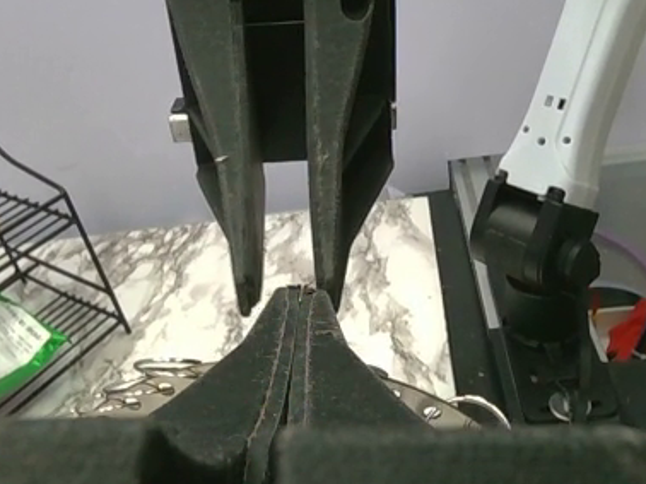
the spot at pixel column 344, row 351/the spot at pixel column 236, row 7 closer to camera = spot at pixel column 344, row 351
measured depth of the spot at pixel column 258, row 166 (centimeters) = 20.4
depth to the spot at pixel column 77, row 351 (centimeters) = 66.4
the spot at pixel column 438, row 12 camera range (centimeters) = 72.7
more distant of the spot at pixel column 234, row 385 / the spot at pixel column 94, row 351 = spot at pixel column 94, row 351
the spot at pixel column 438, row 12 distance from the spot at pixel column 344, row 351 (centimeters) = 68.8
